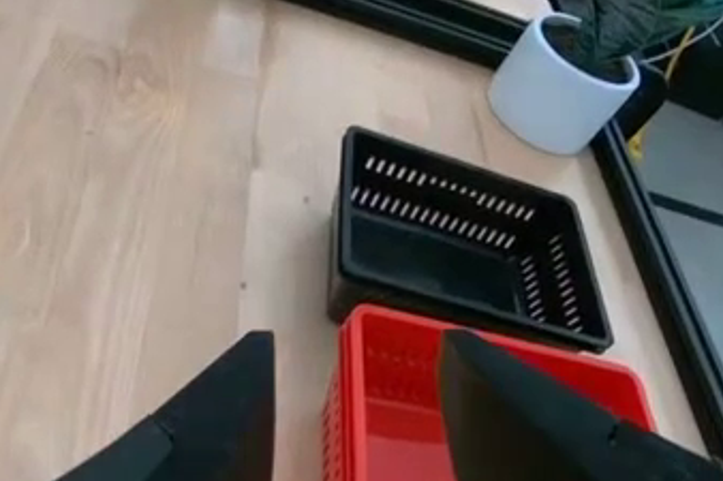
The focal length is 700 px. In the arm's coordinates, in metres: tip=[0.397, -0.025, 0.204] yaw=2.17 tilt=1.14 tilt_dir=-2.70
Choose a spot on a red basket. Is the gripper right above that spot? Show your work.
Red basket: pixel (394, 366)
Going straight down, the gripper lands: below the image
Error right in the image: about 0.096 m
Error up in the image: about 0.120 m
Image right, in the arm's axes = (cos(yaw), sin(yaw)) = (cos(2.17), sin(2.17)) = (-0.564, 0.826)
Image up, in the arm's axes = (-sin(yaw), cos(yaw)) = (-0.826, -0.564)
Move = error right * image right + error up * image up = 0.096 * (-0.564, 0.826) + 0.120 * (-0.826, -0.564) = (-0.153, 0.012) m
New position = tip + move = (0.397, -0.025) + (-0.153, 0.012) = (0.244, -0.013) m
Distance to move = sqrt((-0.153)^2 + 0.012^2) = 0.153 m
Lined up (within 0.02 m)? 0.153 >= 0.02, so no
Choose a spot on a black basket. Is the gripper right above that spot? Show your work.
Black basket: pixel (460, 242)
Going straight down, the gripper lands: below the image
Error right in the image: about 0.170 m
Error up in the image: about 0.245 m
Image right, in the arm's axes = (cos(yaw), sin(yaw)) = (cos(2.17), sin(2.17)) = (-0.564, 0.826)
Image up, in the arm's axes = (-sin(yaw), cos(yaw)) = (-0.826, -0.564)
Move = error right * image right + error up * image up = 0.170 * (-0.564, 0.826) + 0.245 * (-0.826, -0.564) = (-0.298, 0.002) m
New position = tip + move = (0.397, -0.025) + (-0.298, 0.002) = (0.099, -0.023) m
Distance to move = sqrt((-0.298)^2 + 0.002^2) = 0.298 m
Lined up (within 0.02 m)? 0.298 >= 0.02, so no
